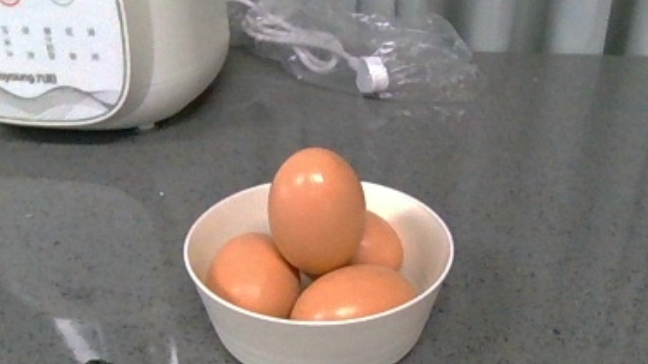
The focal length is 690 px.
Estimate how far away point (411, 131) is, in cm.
53.5
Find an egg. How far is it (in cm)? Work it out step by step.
Location: (315, 196)
Opposite edges: (317, 148), (317, 275)
Apparent span = 275 - 148 = 127 px
Actual span ≈ 5.5 cm
Distance = focal length * actual span / apparent span = 690 * 5.5 / 127 = 29.9 cm
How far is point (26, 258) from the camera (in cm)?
37.7
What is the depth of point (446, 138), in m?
0.52
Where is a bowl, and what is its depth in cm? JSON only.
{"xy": [311, 354], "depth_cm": 26.9}
